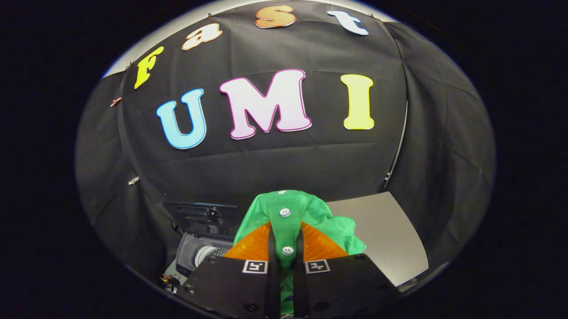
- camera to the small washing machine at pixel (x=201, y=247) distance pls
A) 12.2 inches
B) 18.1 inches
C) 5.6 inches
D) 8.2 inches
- B)
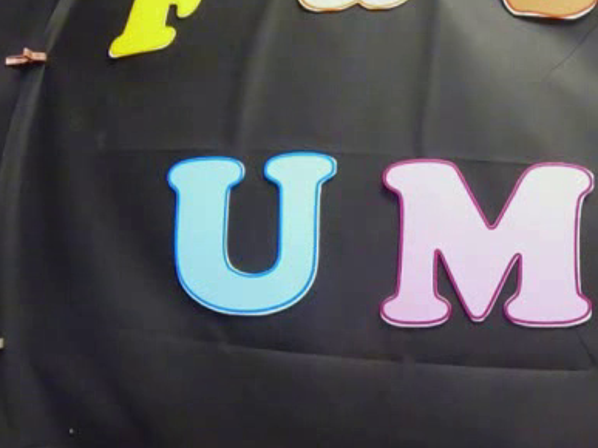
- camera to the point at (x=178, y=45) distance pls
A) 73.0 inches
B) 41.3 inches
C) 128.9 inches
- B)
